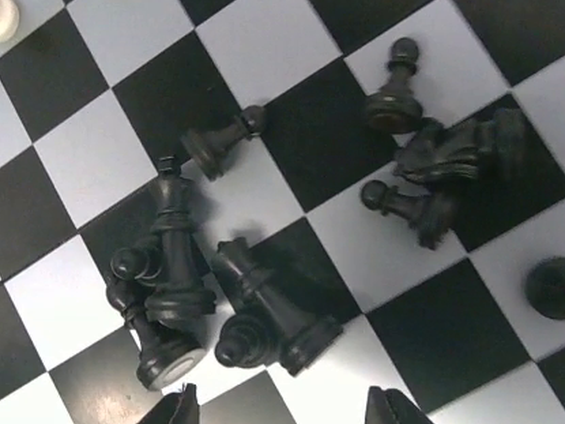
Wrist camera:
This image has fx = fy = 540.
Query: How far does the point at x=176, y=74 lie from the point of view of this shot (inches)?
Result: Roughly 6.3in.
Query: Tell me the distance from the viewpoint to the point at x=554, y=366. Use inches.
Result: About 5.3in from the camera.
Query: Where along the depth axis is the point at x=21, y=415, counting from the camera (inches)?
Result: 6.4in or so.
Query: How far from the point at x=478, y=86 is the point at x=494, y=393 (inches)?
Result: About 3.2in, straight-line.
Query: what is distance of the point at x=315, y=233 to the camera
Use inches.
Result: I'd estimate 5.8in.
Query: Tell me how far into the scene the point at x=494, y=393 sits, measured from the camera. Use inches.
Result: Close to 5.4in.
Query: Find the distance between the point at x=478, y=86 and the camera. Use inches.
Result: 5.6in.
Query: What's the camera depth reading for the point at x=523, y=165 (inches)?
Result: The point at x=523, y=165 sits about 5.5in away.
